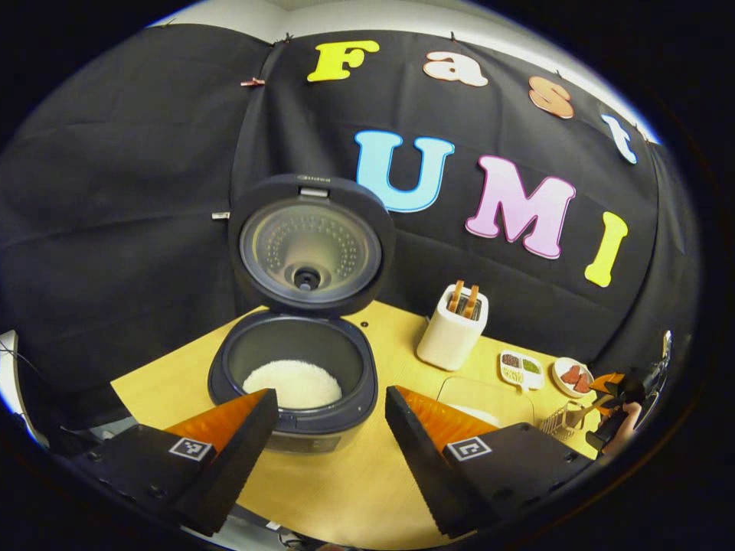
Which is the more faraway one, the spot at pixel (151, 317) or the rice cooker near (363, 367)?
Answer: As for the spot at pixel (151, 317) and the rice cooker near (363, 367), the farther away is the spot at pixel (151, 317).
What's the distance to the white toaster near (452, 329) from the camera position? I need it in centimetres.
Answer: The depth of the white toaster near (452, 329) is 50.0 centimetres.
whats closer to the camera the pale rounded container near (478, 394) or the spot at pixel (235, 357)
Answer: Of the two, the pale rounded container near (478, 394) and the spot at pixel (235, 357), the one nearest the camera is the spot at pixel (235, 357).
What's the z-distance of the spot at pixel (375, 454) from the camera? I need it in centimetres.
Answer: From the lens, the spot at pixel (375, 454) is about 30.0 centimetres away.
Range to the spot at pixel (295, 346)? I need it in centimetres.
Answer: The camera sees the spot at pixel (295, 346) at a depth of 39.2 centimetres.
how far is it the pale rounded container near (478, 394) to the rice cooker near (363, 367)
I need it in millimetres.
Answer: The direct distance between the pale rounded container near (478, 394) and the rice cooker near (363, 367) works out to 352 millimetres.
